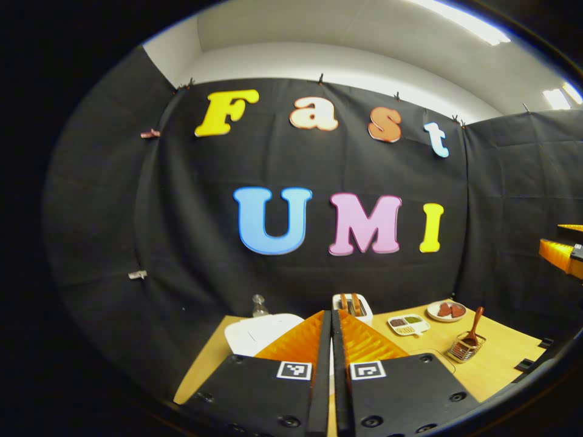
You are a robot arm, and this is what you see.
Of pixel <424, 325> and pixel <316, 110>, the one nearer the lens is pixel <424, 325>.
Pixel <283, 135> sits eight hundred three millimetres from the camera.
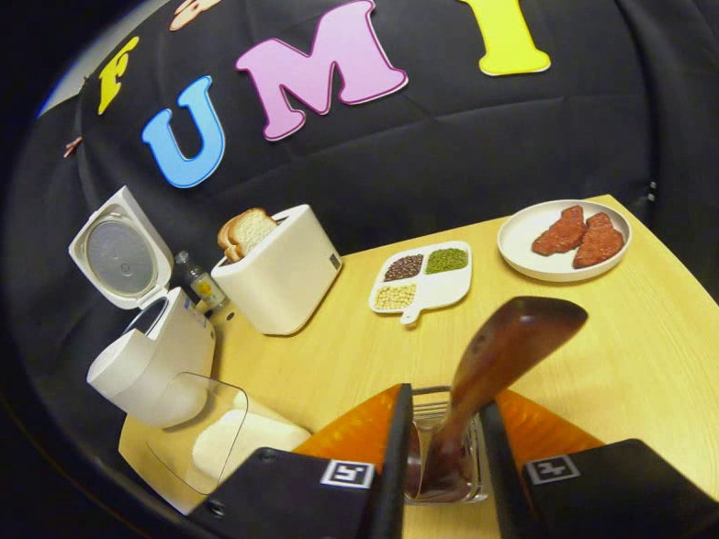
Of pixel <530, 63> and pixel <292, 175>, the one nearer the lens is pixel <530, 63>.
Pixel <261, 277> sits four hundred thirty-seven millimetres from the camera.
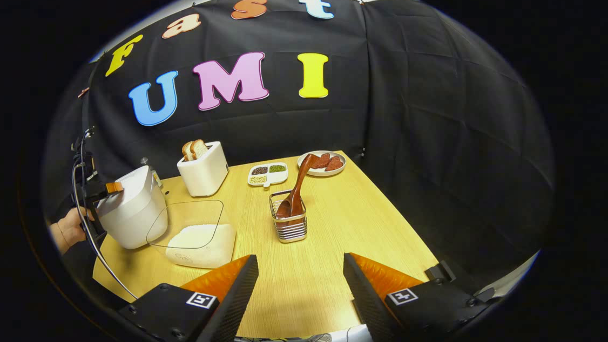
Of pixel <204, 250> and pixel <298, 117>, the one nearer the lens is pixel <204, 250>.
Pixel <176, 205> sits three hundred eighty-five millimetres from the camera.
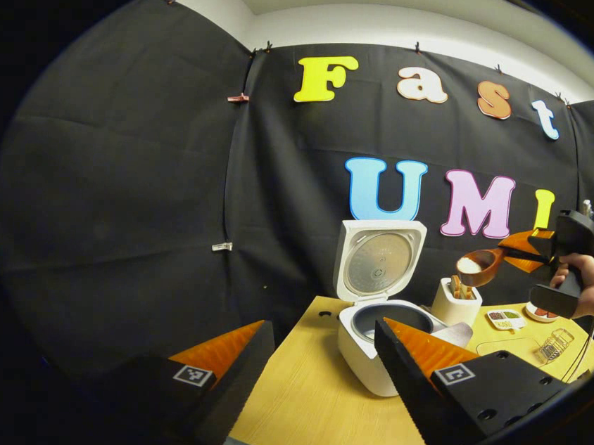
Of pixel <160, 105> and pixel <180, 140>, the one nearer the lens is pixel <160, 105>.
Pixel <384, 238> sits five hundred three millimetres from the camera.
